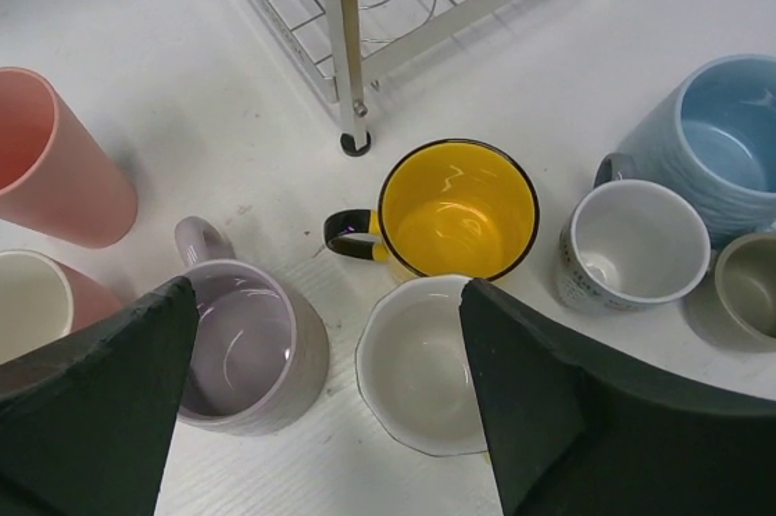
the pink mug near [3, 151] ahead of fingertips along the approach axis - 18.2 cm
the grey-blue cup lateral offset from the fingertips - Right by 26.0 cm
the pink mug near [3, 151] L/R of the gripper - Left
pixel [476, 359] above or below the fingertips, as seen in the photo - Below
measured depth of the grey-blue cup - 37.0 cm
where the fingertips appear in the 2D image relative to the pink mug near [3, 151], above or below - Below
